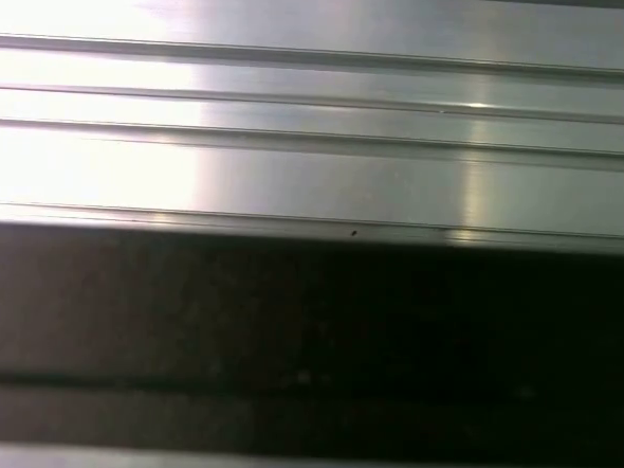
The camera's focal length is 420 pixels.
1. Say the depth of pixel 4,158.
7.7 inches.
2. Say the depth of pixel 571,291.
7.3 inches.
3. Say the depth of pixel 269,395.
7.1 inches.
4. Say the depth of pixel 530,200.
7.5 inches.
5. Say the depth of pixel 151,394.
7.1 inches.
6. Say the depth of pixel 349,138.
7.5 inches.
